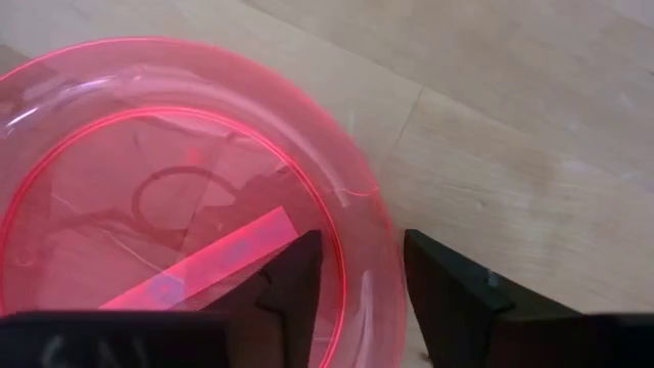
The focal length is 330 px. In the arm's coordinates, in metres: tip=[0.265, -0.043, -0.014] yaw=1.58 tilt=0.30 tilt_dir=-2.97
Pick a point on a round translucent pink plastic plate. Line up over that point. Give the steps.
Round translucent pink plastic plate: at (153, 194)
Going straight down, the gripper lands at: (360, 242)
Error right in the picture: about -0.066 m
Error up in the picture: about 0.016 m
Picture right, in the arm's axes = (cos(yaw), sin(yaw)) = (cos(1.58), sin(1.58)) = (-0.009, 1.000)
Picture up, in the arm's axes = (-sin(yaw), cos(yaw)) = (-1.000, -0.009)
Move = error right * picture right + error up * picture up = -0.066 * (-0.009, 1.000) + 0.016 * (-1.000, -0.009) = (-0.015, -0.066) m
Goal = tip + move = (0.265, -0.043) + (-0.015, -0.066) = (0.250, -0.109) m
Length of the move = sqrt((-0.015)^2 + (-0.066)^2) = 0.068 m
Lined up before the move (within 0.02 m)? 0.068 >= 0.02, so no
